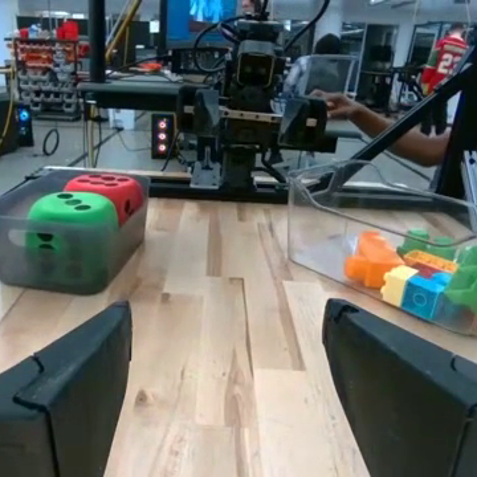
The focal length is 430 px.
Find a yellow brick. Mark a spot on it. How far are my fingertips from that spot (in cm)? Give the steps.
Where the fingertips would meet: pixel (233, 318), depth ~ 11.0 cm
Yellow brick: pixel (396, 277), depth ~ 43.7 cm
Ahead = object depth - fingertip depth = 43.7 - 11.0 = 32.7 cm
Right of the fingertips ~ 19.8 cm
Down from the fingertips ~ 1.6 cm
Distance = sqrt(ahead**2 + right**2 + down**2) = sqrt(32.7**2 + 19.8**2 + 1.6**2) = 38.3 cm
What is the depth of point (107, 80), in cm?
131.4
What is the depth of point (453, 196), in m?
0.717
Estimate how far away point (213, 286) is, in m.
0.471
